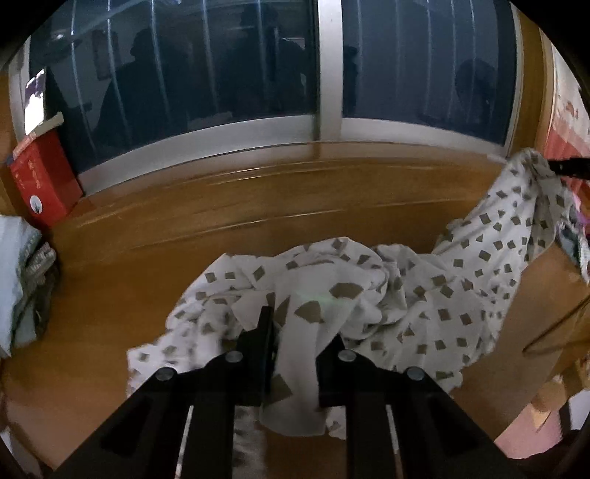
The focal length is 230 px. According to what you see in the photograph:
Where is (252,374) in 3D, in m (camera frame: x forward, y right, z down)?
(0.076, -0.015, 0.048)

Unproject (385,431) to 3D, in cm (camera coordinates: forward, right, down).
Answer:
(4.3, 2.5, 5.0)

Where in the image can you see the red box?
(43, 181)

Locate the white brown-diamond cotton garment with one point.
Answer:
(424, 291)

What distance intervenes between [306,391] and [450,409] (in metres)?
0.054

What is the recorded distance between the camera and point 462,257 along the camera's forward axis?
177 mm

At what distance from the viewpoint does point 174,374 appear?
0.221 feet

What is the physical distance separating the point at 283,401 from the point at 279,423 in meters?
0.011

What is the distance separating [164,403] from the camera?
53mm

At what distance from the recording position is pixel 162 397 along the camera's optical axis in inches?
2.16

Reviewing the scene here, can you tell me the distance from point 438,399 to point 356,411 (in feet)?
0.104

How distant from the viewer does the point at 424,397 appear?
55 mm

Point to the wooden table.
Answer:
[147, 265]

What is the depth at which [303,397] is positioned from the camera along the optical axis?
7.3cm

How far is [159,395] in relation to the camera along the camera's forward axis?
0.055m

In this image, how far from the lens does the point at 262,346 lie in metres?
0.090

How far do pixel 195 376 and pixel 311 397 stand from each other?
45 mm
